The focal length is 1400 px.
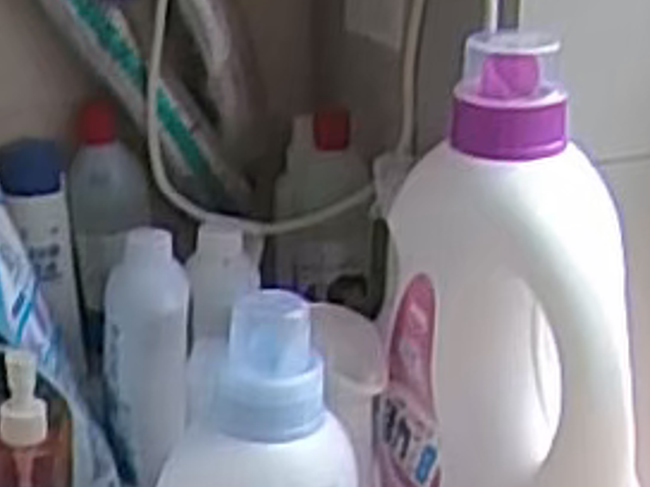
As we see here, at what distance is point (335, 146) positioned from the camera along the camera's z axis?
1.038 meters

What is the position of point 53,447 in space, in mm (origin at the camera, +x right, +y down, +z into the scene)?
(-161, 122, 828)

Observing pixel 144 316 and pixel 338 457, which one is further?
pixel 144 316

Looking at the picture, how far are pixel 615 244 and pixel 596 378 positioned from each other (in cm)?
6.7

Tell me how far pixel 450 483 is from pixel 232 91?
404mm

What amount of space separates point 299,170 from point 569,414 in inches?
16.46

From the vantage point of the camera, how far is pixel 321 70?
102.2 cm

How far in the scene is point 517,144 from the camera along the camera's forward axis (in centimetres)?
71.5

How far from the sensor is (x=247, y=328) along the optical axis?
0.680m

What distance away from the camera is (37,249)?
1037mm

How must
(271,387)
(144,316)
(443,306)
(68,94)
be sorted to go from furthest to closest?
(68,94) > (144,316) > (443,306) > (271,387)

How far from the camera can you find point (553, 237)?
70.7cm

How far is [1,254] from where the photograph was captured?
91.3 centimetres

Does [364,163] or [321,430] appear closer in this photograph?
[321,430]

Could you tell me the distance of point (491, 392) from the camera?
731 mm

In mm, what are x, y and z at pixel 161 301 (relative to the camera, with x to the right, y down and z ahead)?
(-110, 39, 937)

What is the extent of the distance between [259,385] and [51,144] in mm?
440

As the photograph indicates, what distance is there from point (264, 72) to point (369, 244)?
16.5 centimetres

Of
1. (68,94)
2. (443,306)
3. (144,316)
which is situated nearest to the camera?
(443,306)

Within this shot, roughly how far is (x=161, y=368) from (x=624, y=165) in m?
0.326

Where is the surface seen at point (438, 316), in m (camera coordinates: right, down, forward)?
(0.060, 0.039, 0.753)

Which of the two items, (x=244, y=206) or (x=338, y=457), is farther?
(x=244, y=206)

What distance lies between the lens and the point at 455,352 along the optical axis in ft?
2.453
